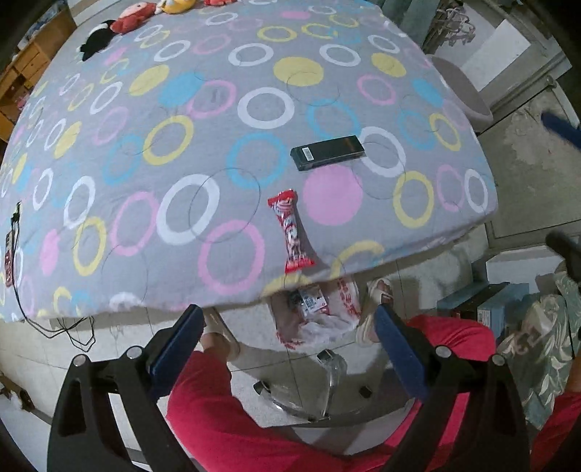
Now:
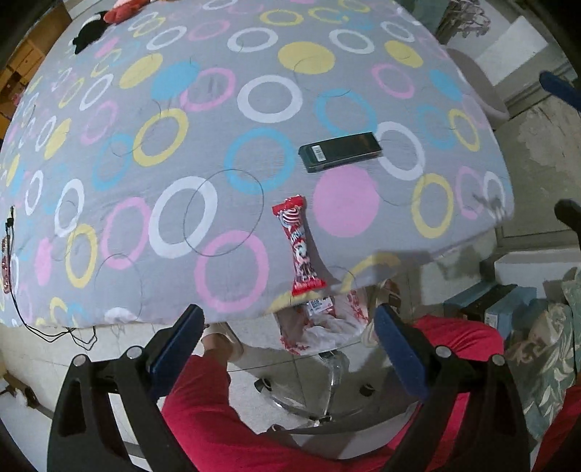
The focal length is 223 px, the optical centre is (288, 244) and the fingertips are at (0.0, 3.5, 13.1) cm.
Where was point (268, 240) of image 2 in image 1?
[264, 228]
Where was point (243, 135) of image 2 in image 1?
[242, 139]
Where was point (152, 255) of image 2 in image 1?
[159, 242]
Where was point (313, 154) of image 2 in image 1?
[303, 155]
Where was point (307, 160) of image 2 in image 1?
[298, 160]
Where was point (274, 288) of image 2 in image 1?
[269, 270]
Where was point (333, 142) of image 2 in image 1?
[321, 145]
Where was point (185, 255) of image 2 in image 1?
[189, 242]
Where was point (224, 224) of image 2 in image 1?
[225, 214]
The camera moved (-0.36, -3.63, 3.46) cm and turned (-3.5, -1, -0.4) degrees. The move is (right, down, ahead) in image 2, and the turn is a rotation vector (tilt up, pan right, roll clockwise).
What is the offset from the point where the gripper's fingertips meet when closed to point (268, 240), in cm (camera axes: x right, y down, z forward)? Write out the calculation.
Match in image 1: (264, 228)
Lens distortion: small
With the camera's turn undone = (264, 228) rotated by (3.5, 1, 0.4) degrees = (268, 214)
Disparity in y = 214 − 240 = -26 px
Pixels from centre = 214 − 244 = -30 px
Depth = (focal length × move down − pixels from centre × move ahead) ÷ disparity = (223 × (-3.63) − (-30) × 3.46) ÷ (-26) = (-809.49 − (-103.8)) ÷ (-26) = -705.69 ÷ (-26) = 27.1 cm
Right of the camera = (x − centre x) × depth ÷ focal length = (268 − 288) × 27.1 ÷ 223 = -2.4 cm
Down from the camera = (y − centre y) × depth ÷ focal length = (240 − 244) × 27.1 ÷ 223 = -0.5 cm
Offset = (right, down, depth) − fingertips = (-2.4, -0.5, 27.1) − (0.0, 3.5, 13.1) = (-2.4, -4.0, 14.0) cm
Between the fingers? no
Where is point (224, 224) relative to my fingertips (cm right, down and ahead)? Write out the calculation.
Match in image 1: (225, 214)
Lens distortion: small
With the camera's turn undone = (225, 214) rotated by (3.5, 1, 0.4) degrees = (229, 200)
Disparity in y = 200 − 224 = -24 px
Pixels from centre = 200 − 244 = -44 px
Depth = (focal length × move down − pixels from centre × move ahead) ÷ disparity = (223 × (-3.63) − (-44) × 3.46) ÷ (-24) = (-809.49 − (-152.24)) ÷ (-24) = -657.25 ÷ (-24) = 27.4 cm
Right of the camera ≈ -8.1 cm
Down from the camera ≈ -2.6 cm
Offset = (right, down, depth) − fingertips = (-8.1, -2.6, 27.4) − (0.0, 3.5, 13.1) = (-8.1, -6.1, 14.3) cm
Between the fingers? no
